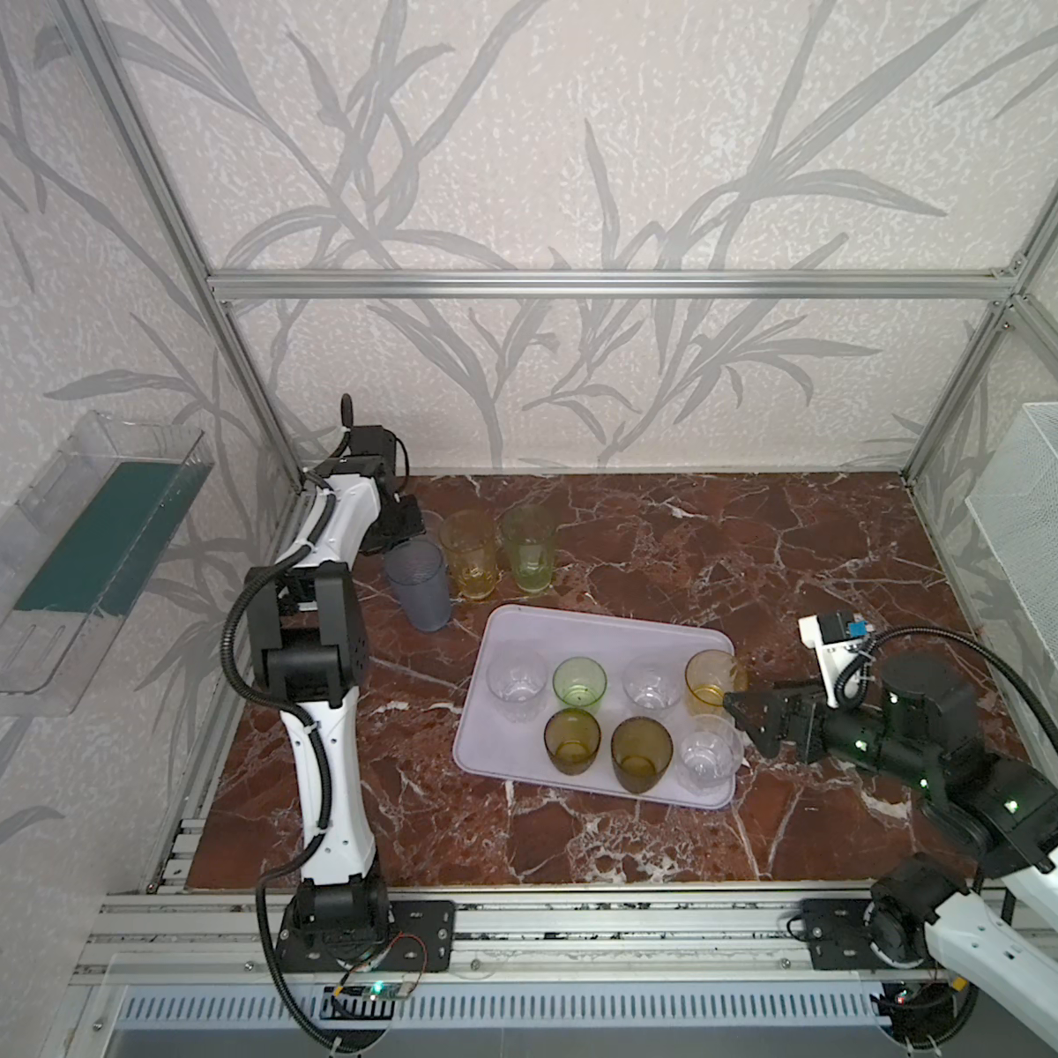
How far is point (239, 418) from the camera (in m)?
1.099
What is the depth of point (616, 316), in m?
1.038
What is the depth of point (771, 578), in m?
1.089
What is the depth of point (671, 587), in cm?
107.9
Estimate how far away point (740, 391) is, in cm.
115.6
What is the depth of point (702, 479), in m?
1.241
